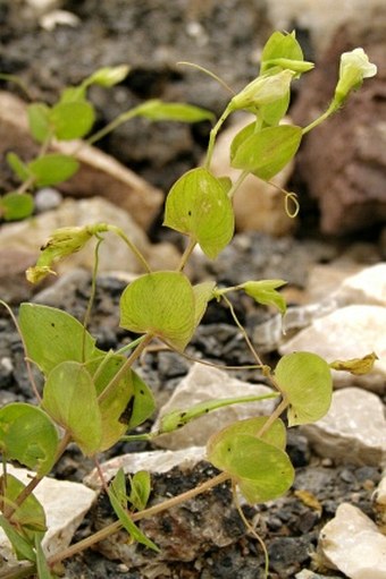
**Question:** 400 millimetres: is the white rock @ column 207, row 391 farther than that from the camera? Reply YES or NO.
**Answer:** YES.

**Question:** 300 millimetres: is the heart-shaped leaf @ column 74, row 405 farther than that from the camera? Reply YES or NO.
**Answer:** YES.

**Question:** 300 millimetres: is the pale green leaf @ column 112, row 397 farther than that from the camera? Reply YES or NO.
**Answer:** YES.

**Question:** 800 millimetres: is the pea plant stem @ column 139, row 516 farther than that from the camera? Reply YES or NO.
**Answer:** NO.

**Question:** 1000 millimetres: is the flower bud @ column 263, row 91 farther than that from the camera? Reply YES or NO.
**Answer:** NO.

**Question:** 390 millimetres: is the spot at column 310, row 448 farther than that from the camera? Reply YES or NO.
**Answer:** YES.

